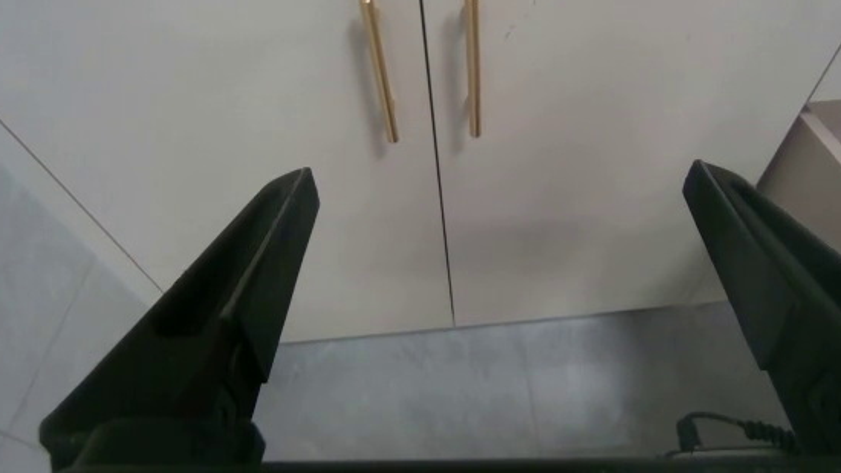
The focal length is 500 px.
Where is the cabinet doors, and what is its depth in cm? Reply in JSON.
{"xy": [285, 152], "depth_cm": 47.0}
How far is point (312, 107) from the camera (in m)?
0.435
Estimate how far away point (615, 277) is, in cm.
74.2
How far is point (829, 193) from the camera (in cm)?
52.4
